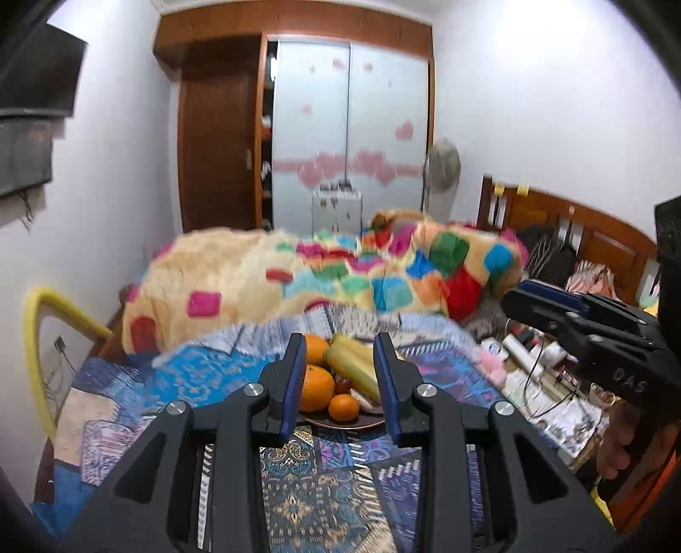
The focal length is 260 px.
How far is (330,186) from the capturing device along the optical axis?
193.1 centimetres

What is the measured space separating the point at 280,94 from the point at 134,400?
85.85 inches

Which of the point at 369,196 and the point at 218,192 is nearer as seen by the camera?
the point at 369,196

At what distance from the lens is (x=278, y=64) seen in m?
1.58

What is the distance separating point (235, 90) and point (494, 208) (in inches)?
102.29

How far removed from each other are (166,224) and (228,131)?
1134 millimetres

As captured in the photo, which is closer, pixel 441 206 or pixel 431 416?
pixel 431 416

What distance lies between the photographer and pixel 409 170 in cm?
218.5

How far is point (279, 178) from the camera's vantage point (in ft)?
6.55

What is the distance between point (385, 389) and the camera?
0.09 m

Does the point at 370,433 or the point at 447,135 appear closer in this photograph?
the point at 370,433

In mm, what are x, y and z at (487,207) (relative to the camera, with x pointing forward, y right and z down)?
(1574, 1019, -463)

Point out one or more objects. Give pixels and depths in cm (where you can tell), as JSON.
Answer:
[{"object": "quilt", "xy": [324, 281]}, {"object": "plate", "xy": [341, 423], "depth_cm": 28.1}]

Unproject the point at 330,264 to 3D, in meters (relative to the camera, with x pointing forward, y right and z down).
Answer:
(0.880, -0.035, -0.032)

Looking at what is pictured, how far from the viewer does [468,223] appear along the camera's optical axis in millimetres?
1617

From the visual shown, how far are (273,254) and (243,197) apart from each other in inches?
75.40

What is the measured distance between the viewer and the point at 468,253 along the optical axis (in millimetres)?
738

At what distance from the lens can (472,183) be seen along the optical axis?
171.7cm
